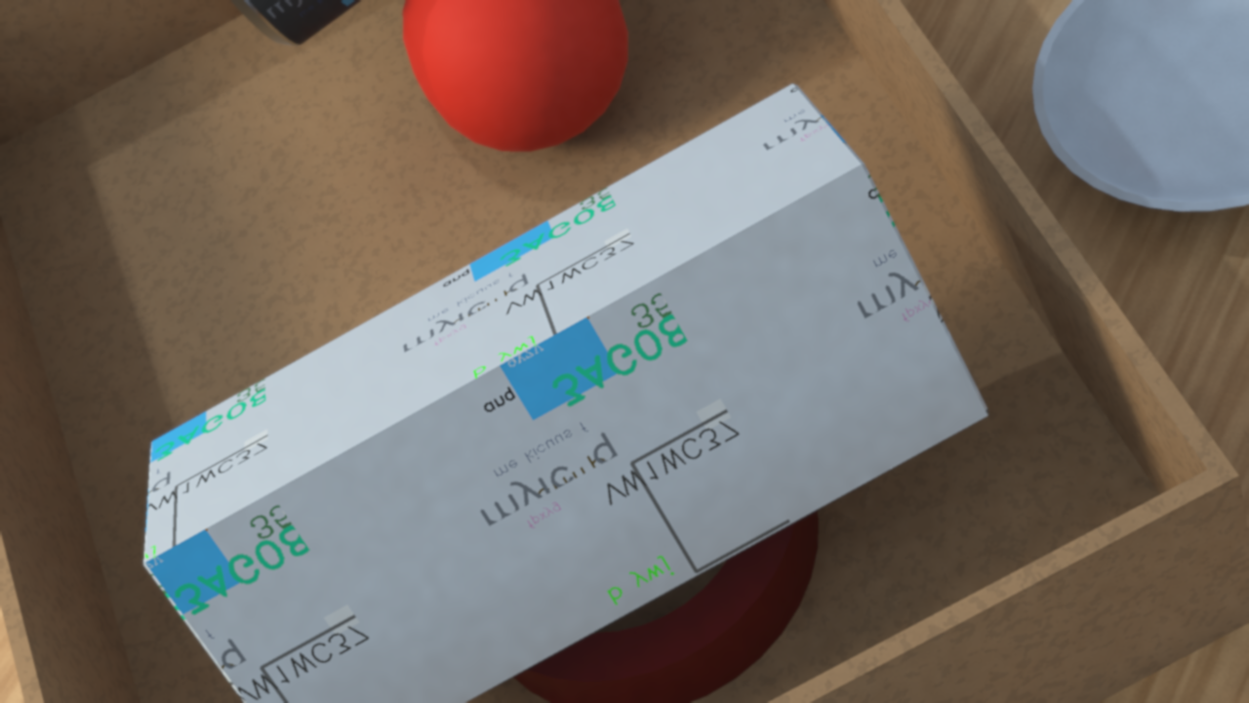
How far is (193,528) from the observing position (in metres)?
0.549

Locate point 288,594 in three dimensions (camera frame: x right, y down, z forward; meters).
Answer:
(-0.083, 0.060, 0.557)

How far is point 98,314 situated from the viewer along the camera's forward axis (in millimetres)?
768

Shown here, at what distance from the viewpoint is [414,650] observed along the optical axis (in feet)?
1.865

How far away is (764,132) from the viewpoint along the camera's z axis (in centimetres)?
58.3

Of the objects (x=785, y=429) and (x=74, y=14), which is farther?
(x=74, y=14)

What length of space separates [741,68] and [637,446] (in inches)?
8.62

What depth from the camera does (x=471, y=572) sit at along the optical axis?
56.3 cm

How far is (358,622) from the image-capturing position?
563mm

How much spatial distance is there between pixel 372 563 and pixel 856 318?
13.4 centimetres

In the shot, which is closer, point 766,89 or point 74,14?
point 766,89

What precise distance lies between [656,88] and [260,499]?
255 millimetres

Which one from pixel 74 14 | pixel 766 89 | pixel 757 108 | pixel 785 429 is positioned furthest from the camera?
pixel 74 14

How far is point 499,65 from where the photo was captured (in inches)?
27.21

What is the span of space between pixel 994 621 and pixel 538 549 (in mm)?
114

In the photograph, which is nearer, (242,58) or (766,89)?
(766,89)

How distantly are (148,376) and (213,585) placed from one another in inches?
8.19

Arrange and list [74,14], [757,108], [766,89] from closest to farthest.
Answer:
[757,108] → [766,89] → [74,14]

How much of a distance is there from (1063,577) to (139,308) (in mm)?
363

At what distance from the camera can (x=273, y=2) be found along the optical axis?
692mm

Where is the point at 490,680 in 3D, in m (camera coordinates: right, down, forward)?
(-0.034, 0.084, 0.576)

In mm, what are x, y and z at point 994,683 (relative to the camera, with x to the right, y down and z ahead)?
(92, 82, 557)

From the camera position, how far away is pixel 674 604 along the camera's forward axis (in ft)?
2.093
